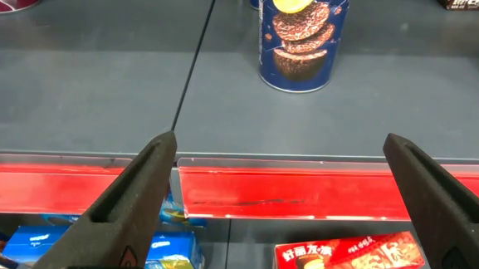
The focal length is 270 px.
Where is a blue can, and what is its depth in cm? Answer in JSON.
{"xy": [301, 25], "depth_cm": 19.1}
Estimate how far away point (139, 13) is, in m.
0.319
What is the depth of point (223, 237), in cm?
56.8
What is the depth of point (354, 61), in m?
0.260
